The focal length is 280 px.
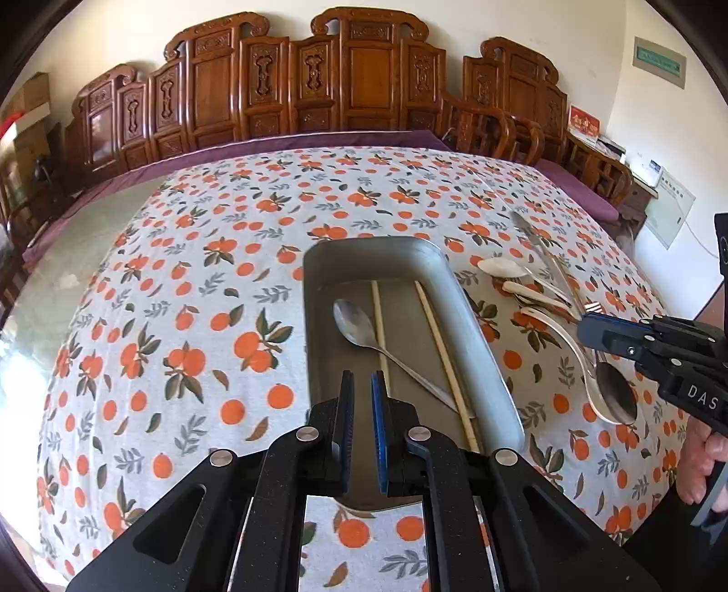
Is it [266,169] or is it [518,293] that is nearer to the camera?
[518,293]

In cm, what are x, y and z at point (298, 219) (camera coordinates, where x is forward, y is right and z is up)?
(35.8, -8.9, 12.3)

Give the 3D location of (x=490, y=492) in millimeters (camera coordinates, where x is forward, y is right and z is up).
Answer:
(61, 36, -52)

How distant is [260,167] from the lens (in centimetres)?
48.7

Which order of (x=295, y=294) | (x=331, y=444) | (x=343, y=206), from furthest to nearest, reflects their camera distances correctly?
(x=343, y=206)
(x=295, y=294)
(x=331, y=444)

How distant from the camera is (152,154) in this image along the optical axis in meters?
0.913

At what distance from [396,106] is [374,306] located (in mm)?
1180

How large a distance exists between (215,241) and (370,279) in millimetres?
215

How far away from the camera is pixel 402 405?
3.85 inches

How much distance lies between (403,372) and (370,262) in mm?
109

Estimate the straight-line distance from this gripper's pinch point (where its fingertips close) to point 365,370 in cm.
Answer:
9.2

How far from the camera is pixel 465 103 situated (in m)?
0.813

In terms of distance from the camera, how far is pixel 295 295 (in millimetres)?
270

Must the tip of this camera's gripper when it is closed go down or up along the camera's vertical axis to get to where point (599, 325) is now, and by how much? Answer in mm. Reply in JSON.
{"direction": "up", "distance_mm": 26}

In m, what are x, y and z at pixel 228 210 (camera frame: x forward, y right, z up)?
(0.374, -0.207, 0.153)

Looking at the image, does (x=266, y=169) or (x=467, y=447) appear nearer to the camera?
(x=467, y=447)

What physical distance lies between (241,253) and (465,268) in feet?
0.877

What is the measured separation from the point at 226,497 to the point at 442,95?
1.431m

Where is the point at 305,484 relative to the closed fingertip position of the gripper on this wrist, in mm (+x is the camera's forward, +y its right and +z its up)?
(-63, -16, -15)

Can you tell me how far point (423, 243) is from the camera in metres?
0.251

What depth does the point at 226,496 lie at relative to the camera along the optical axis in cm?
5.5

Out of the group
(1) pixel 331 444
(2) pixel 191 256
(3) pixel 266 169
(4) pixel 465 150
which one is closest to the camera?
(1) pixel 331 444

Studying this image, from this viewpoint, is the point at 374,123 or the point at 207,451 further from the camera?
the point at 374,123

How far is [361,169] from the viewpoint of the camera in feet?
1.578

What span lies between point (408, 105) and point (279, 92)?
1.892 feet

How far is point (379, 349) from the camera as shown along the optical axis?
0.229 metres

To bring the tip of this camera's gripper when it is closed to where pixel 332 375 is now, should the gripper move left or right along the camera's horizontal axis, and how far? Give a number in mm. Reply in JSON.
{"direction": "left", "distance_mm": 24}
